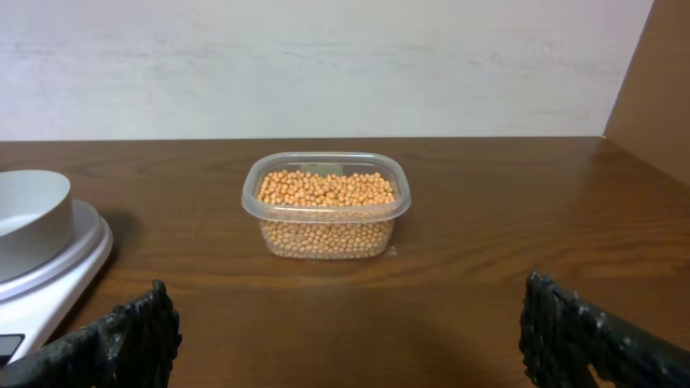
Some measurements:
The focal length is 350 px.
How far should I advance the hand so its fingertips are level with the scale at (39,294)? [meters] 0.144 m.
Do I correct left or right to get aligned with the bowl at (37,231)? Left.
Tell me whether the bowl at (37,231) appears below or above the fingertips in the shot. Above.
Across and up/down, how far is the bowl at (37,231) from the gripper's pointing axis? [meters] Left: 0.232 m, down: 0.065 m.
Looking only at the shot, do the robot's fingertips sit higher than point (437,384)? Yes.
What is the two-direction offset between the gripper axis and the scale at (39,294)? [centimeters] Left: 24.2 cm, down: 11.8 cm.
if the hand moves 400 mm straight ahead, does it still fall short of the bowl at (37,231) No.
